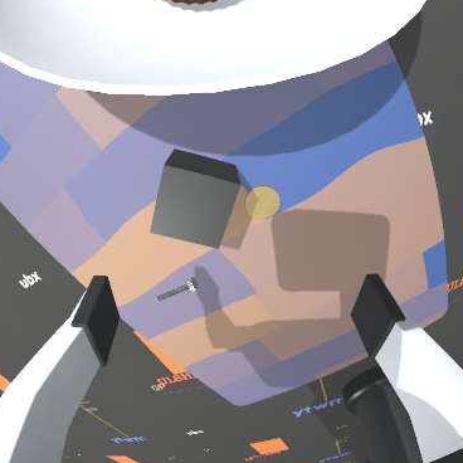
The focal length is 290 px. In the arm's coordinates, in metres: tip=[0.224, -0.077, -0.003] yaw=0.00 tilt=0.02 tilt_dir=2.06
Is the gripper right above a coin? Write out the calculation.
Coin: at (262, 201)
Going straight down, the gripper lands at: (230, 206)
Offset right in the image ≈ 0.019 m
Offset up in the image ≈ 0.004 m
Image right, in the arm's axes = (cos(yaw), sin(yaw)) = (cos(0.00), sin(0.00)) = (1.000, 0.000)
Image up, in the arm's axes = (-sin(yaw), cos(yaw)) = (0.000, 1.000)
Move = offset right × image right + offset up × image up = 0.019 × (1.000, 0.000) + 0.004 × (0.000, 1.000) = (0.019, 0.004) m
New position = tip + move = (0.224, -0.077) + (0.019, 0.004) = (0.243, -0.073) m
Distance to move = √(0.019² + 0.004²) = 0.019 m
Lined up (within 0.02 m)? 0.019 < 0.02, so yes
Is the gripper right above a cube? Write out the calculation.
Cube: at (195, 198)
Going straight down, the gripper lands at: (230, 206)
Offset right in the image ≈ -0.018 m
Offset up in the image ≈ 0.020 m
Image right, in the arm's axes = (cos(yaw), sin(yaw)) = (cos(0.00), sin(0.00)) = (1.000, 0.000)
Image up, in the arm's axes = (-sin(yaw), cos(yaw)) = (0.000, 1.000)
Move = offset right × image right + offset up × image up = -0.018 × (1.000, 0.000) + 0.020 × (0.000, 1.000) = (-0.018, 0.020) m
New position = tip + move = (0.224, -0.077) + (-0.018, 0.020) = (0.206, -0.057) m
Distance to move = √((-0.018)² + 0.020²) = 0.027 m
Lined up (within 0.02 m)? 0.027 ≥ 0.02, so no
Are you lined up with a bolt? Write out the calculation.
Bolt: at (191, 284)
Going straight down, the gripper lands at: (230, 206)
Offset right in the image ≈ -0.025 m
Offset up in the image ≈ -0.054 m
Image right, in the arm's axes = (cos(yaw), sin(yaw)) = (cos(0.00), sin(0.00)) = (1.000, 0.000)
Image up, in the arm's axes = (-sin(yaw), cos(yaw)) = (0.000, 1.000)
Move = offset right × image right + offset up × image up = -0.025 × (1.000, 0.000) + (-0.054) × (0.000, 1.000) = (-0.025, -0.054) m
New position = tip + move = (0.224, -0.077) + (-0.025, -0.054) = (0.199, -0.131) m
Distance to move = √((-0.025)² + (-0.054)²) = 0.060 m
Lined up (within 0.02 m)? 0.060 ≥ 0.02, so no
